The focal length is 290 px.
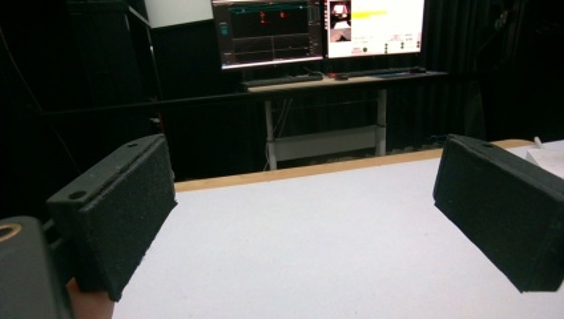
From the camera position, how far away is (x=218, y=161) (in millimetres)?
2242

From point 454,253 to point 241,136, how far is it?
1.987 metres

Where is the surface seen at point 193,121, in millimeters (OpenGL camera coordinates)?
(-659, 284, -2145)

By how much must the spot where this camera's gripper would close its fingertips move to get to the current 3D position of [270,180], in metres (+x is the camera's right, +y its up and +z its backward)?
(-0.031, -0.035, -0.418)

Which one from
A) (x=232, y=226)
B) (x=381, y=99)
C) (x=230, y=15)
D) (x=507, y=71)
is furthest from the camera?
(x=381, y=99)

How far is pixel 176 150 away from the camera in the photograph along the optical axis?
2.195m

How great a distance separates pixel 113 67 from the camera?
1.390 metres

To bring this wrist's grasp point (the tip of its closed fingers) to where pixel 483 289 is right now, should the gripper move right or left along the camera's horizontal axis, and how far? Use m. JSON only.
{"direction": "right", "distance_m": 0.161}

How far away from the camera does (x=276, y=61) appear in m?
1.788

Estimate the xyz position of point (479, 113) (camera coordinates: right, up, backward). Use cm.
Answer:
(104.5, 24.5, -151.9)

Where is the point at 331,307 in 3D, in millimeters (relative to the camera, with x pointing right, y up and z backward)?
(41, -123, -238)

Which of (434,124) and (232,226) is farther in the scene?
(434,124)

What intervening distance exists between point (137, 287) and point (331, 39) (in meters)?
1.850

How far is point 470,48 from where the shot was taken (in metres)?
2.376

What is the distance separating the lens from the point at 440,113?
259.4 cm

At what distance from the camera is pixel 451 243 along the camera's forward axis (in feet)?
0.998

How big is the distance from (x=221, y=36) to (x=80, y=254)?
1.792 meters

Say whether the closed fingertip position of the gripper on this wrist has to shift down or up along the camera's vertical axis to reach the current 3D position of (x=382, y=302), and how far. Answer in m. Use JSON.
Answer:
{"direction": "down", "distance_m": 0.117}

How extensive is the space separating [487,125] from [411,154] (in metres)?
1.210

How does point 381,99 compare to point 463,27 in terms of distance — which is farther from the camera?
point 463,27

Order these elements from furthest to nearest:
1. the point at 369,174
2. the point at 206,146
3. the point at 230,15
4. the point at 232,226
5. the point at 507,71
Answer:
the point at 206,146, the point at 230,15, the point at 507,71, the point at 369,174, the point at 232,226

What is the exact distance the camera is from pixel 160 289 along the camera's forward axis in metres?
0.274

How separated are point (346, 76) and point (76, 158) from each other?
1385 millimetres

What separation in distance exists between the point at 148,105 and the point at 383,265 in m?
1.076

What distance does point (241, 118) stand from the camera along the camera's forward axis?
7.089 ft

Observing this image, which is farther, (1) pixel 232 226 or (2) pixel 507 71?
(2) pixel 507 71

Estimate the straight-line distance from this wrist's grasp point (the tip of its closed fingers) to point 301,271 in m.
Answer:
0.203
